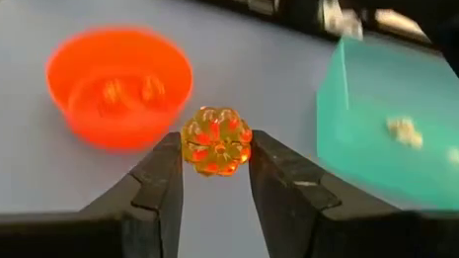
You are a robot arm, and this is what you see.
Could the gripper sweep through the whole left half of the photo and hit the part of the orange bowl located at (119, 88)?
yes
If this photo were printed on thin paper and viewed from the printed side, on which side would the orange bowl located at (119, 88) be: left or right?
left
